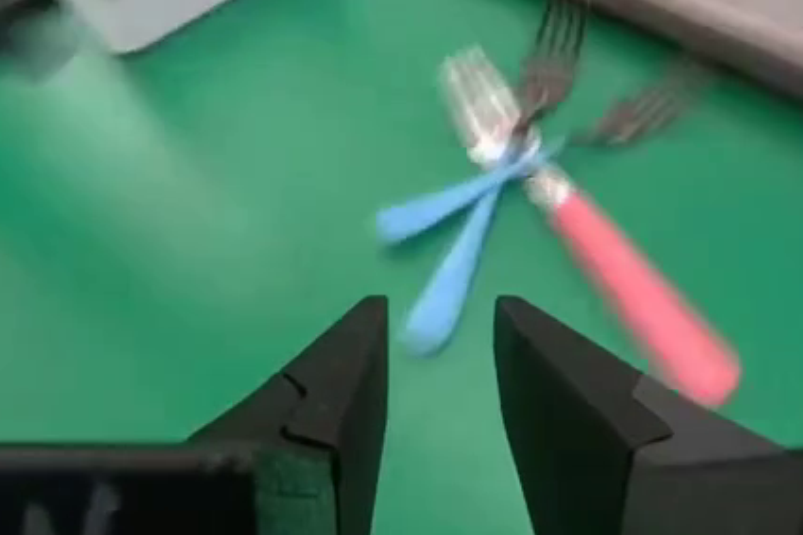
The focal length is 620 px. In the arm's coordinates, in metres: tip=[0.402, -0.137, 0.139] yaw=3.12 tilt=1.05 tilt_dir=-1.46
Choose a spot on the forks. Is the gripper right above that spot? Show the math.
Forks: pixel (528, 180)
Going straight down, the gripper lands at: (506, 512)
Gap right in the picture ≈ 0.028 m
Gap up in the picture ≈ 0.144 m
Picture right, in the arm's axes = (cos(yaw), sin(yaw)) = (cos(3.12), sin(3.12)) = (-1.000, 0.022)
Picture up, in the arm's axes = (-sin(yaw), cos(yaw)) = (-0.022, -1.000)
Move = gap right · picture right + gap up · picture up = 0.028 · (-1.000, 0.022) + 0.144 · (-0.022, -1.000) = (-0.031, -0.143) m
Goal = tip + move = (0.402, -0.137) + (-0.031, -0.143) = (0.371, -0.280) m
Length of the move = √((-0.031)² + (-0.143)²) = 0.146 m
Lined up (within 0.02 m)? 0.146 ≥ 0.02, so no
